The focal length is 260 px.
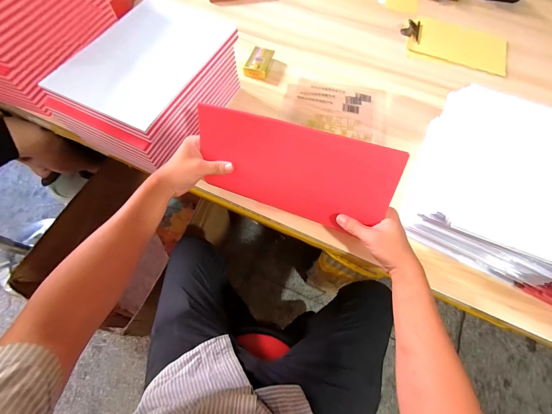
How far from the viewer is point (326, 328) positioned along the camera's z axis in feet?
1.92

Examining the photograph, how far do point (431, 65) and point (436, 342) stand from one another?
69.7 cm

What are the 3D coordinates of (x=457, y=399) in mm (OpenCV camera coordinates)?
(200, 213, 285)

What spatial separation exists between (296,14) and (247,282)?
3.432 feet

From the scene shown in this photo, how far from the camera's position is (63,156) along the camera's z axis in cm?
81.3

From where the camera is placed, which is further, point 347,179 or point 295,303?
point 295,303

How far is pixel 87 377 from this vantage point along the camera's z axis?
3.329 ft

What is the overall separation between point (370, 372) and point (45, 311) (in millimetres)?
533

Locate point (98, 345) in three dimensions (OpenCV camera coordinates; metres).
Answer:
(-0.719, 0.563, 1.050)

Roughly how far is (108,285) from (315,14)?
88.5 centimetres

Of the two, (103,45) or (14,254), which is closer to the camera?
(103,45)

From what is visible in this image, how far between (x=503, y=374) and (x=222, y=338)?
1.29 m

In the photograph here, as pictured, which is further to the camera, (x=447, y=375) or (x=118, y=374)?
(x=118, y=374)

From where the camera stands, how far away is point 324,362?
1.712 feet

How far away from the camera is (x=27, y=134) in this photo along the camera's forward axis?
2.234 ft

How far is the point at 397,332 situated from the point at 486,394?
3.807 feet

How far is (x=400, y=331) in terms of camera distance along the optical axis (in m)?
0.35

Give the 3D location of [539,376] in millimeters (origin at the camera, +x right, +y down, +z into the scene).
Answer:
(1124, 722, 1103)

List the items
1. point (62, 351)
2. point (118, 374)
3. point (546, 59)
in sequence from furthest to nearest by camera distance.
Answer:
1. point (118, 374)
2. point (546, 59)
3. point (62, 351)

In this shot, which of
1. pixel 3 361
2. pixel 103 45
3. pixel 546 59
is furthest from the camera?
pixel 546 59

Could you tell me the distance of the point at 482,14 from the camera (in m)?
0.80

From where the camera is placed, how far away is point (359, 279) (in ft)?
2.21

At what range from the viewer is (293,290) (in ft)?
3.92
